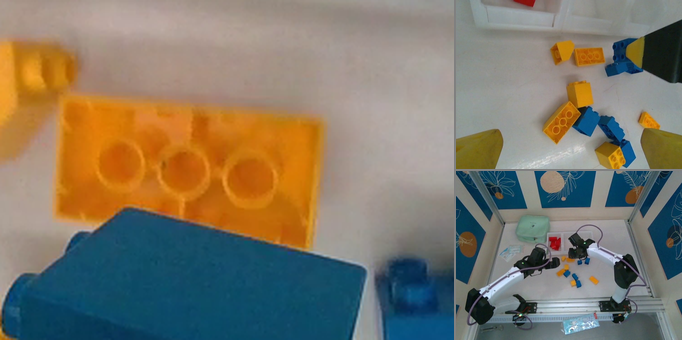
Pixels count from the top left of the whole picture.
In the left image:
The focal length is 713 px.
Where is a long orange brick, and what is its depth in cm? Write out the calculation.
Location: (189, 171)
Opposite edges: (57, 155), (316, 183)
Size in the image = sqrt((316 - 57)^2 + (183 - 155)^2) = 261 px
True size: about 6.3 cm
Depth = focal length * true size / size in the image = 713 * 6.3 / 261 = 17.2 cm
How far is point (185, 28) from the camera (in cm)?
18.9
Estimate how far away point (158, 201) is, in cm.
17.5
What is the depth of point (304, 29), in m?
0.181
